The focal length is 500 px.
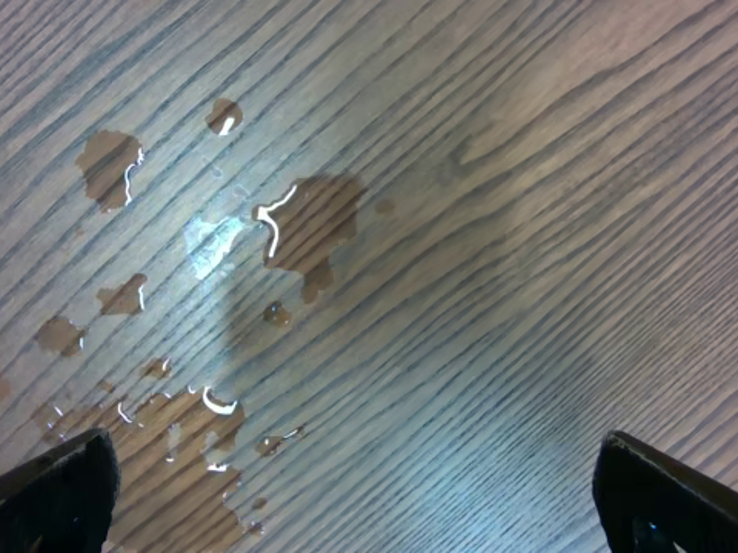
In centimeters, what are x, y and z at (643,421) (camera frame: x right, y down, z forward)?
(12.2, 6.5, 22.5)

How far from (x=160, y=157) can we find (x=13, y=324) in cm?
8.9

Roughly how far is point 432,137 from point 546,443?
0.141 metres

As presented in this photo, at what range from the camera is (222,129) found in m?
0.191

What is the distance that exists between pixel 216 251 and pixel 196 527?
0.391 ft

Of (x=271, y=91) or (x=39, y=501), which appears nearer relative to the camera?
(x=39, y=501)

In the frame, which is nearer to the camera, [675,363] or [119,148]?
[119,148]

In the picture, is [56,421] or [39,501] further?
[56,421]

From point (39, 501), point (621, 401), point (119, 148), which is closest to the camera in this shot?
point (39, 501)

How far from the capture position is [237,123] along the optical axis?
192 mm

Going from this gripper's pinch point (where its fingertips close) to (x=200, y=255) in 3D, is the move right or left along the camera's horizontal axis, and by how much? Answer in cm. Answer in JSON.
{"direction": "left", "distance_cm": 6.4}

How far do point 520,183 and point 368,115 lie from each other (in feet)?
0.222

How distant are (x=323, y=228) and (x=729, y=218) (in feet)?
0.569

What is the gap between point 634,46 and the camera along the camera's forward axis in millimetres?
203

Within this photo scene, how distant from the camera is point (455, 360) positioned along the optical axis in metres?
0.212

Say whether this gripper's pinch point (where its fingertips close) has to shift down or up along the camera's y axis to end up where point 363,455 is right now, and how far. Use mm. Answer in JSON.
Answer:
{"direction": "down", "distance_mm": 42}

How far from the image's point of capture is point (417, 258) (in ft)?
0.673

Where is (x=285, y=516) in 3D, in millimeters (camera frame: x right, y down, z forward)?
(-36, 104, 214)

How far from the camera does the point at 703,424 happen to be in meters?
0.228

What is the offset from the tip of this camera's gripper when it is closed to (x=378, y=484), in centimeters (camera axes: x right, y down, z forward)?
(0.7, 5.6, 12.1)

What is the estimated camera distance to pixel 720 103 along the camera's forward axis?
0.210 m

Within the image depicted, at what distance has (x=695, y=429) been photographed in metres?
0.228

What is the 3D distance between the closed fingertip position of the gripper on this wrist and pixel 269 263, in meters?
0.118

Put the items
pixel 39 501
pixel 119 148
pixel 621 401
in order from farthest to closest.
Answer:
1. pixel 621 401
2. pixel 119 148
3. pixel 39 501

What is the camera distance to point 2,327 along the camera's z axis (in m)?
0.192

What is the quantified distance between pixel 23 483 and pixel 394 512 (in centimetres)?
17.7

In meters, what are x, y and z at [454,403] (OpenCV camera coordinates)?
(0.036, 0.054, 0.215)
